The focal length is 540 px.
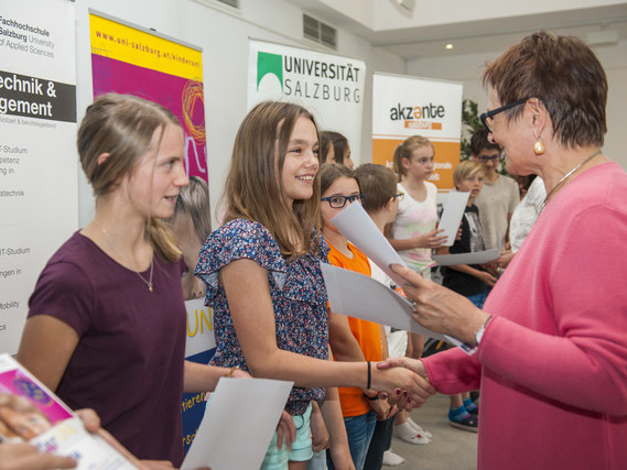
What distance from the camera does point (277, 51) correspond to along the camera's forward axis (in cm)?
345

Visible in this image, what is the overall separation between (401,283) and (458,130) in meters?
4.39

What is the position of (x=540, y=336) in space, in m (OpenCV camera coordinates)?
(0.41, 0.18, 0.98)

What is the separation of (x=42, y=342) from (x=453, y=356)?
1.07 meters

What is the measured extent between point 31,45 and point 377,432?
2052 mm

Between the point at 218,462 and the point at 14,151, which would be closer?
the point at 218,462

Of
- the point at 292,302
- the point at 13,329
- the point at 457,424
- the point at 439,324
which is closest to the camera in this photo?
the point at 439,324

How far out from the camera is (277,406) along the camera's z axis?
46.5 inches

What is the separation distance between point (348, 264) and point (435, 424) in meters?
2.38

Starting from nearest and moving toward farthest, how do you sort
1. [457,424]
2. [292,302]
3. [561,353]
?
[561,353] → [292,302] → [457,424]

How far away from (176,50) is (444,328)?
7.33 ft

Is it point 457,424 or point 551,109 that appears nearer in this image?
point 551,109

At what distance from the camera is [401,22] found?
6.39 meters

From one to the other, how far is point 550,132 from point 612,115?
25.2 ft

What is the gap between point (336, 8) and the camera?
18.8 ft

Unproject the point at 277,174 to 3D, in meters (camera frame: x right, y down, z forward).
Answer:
(-0.11, -0.18, 1.57)

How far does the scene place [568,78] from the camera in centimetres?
115

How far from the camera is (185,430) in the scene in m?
2.85

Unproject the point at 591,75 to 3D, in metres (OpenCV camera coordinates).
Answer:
(0.59, -0.34, 1.14)

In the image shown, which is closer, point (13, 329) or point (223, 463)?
point (223, 463)

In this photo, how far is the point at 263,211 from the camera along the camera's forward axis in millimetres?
1547

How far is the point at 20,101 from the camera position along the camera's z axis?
6.63 ft

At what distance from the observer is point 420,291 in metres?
1.17
